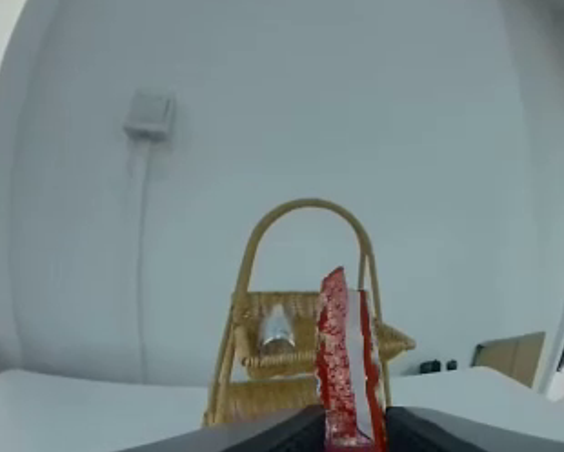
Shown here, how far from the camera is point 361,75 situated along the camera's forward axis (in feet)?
2.064

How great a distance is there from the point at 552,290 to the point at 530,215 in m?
0.486

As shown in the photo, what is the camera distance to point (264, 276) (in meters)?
0.595

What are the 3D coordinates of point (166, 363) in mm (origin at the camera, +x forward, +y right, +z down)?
(554, -264, 286)

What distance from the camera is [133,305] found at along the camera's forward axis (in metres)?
0.543

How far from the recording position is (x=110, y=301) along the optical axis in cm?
53.3

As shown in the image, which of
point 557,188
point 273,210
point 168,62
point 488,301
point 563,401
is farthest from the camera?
point 563,401

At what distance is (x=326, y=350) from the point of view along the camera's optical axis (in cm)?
10.7

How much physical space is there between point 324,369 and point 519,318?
124.1cm

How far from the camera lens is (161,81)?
53.9 cm

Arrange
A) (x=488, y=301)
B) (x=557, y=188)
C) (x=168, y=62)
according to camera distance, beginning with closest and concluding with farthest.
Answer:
(x=168, y=62), (x=488, y=301), (x=557, y=188)

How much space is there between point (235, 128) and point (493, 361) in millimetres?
1190

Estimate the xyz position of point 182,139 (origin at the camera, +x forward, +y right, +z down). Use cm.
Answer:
(55.7, -19.9, -17.2)

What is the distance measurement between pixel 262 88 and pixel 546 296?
1.433 meters

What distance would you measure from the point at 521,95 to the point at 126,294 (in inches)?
54.76

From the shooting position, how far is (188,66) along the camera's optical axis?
0.549m

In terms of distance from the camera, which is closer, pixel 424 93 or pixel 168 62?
pixel 168 62

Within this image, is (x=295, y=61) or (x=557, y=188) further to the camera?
(x=557, y=188)

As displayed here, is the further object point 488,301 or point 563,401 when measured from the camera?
point 563,401

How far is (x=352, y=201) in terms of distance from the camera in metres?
0.635

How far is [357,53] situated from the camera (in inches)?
24.55

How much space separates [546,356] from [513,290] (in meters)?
0.687

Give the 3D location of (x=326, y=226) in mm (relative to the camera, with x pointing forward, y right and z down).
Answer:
(624, 100, 1)
